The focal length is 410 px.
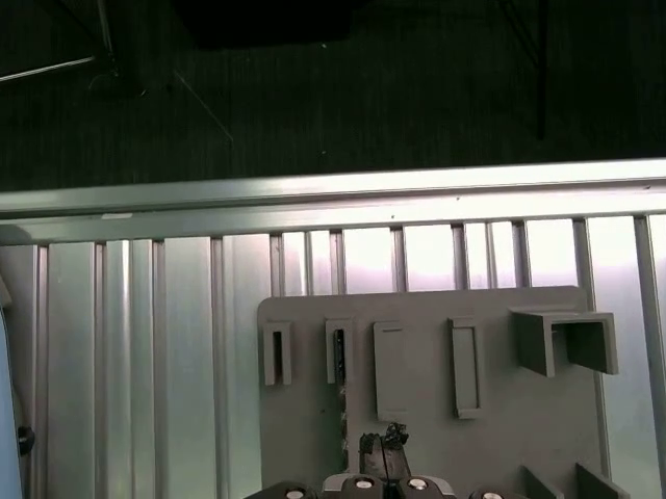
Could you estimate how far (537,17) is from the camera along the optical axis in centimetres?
104.4

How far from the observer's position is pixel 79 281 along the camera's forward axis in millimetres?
264

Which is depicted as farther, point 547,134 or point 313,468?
point 547,134

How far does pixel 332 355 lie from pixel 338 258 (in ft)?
0.204

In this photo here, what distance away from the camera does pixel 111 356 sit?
26.2cm

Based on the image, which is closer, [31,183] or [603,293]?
[603,293]

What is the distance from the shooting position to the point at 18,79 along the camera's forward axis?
107.0 centimetres

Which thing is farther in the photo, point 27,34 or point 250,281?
point 27,34

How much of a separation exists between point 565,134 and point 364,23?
1.954 feet

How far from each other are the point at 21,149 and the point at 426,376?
126.5 cm

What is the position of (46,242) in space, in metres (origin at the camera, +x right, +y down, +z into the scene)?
(-0.187, -0.007, 0.265)

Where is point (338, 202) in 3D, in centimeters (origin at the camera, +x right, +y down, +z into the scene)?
(0.4, -3.4, 26.8)

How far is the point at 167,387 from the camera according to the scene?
26.2 centimetres

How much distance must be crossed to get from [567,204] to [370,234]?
130 millimetres

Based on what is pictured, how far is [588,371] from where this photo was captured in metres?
0.255

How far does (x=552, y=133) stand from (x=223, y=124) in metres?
0.845

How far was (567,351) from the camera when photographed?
254 millimetres

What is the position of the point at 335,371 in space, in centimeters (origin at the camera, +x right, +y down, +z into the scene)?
(0.2, 6.9, 24.0)

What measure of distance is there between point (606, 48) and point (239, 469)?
130.0cm

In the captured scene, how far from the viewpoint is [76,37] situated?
0.989 metres

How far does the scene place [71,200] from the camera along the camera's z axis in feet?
0.865
